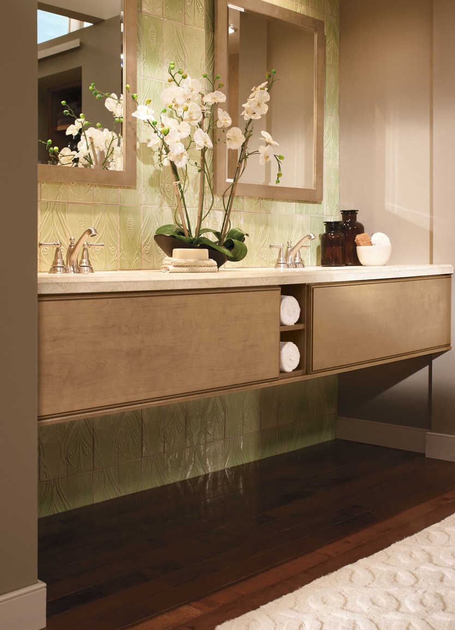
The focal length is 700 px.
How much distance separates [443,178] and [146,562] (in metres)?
2.22

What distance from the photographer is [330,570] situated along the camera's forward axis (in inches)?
83.2

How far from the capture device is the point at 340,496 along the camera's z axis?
111 inches

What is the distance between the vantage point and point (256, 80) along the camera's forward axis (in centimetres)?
315

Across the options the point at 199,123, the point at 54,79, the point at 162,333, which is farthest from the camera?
the point at 199,123

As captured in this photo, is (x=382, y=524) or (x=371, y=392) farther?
(x=371, y=392)

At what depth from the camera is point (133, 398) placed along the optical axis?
196 centimetres

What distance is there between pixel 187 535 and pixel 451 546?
0.87 m

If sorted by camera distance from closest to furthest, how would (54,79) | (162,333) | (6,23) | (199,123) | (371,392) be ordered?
(6,23) → (162,333) → (54,79) → (199,123) → (371,392)

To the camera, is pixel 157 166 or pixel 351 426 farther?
pixel 351 426

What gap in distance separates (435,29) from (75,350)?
2471 millimetres

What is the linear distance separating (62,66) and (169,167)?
59 centimetres

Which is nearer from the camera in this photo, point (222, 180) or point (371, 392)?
point (222, 180)

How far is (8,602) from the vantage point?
1.72m

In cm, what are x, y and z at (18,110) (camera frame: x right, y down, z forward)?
(-50, -49, 168)

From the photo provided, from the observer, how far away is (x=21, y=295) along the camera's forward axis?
5.56 ft

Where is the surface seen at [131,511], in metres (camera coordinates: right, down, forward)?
(-0.36, 0.73, 2.61)

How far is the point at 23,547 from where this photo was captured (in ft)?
5.75

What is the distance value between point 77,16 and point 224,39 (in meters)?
0.74

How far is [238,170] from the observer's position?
9.84 ft

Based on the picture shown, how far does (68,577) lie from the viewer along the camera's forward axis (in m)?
2.05

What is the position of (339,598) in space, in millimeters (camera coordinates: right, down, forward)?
(306, 771, 1914)

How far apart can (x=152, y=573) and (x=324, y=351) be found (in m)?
1.02
